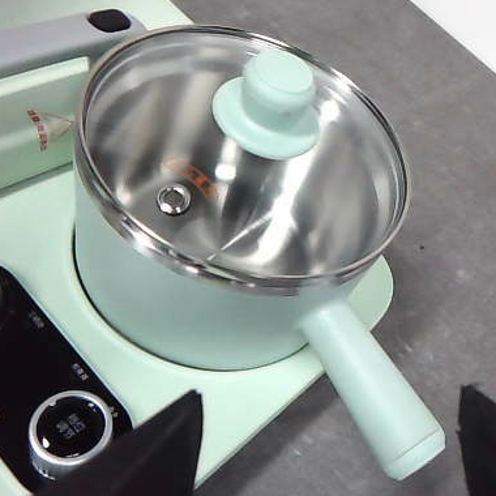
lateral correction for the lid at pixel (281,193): Left
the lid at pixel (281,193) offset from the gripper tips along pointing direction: 21 cm
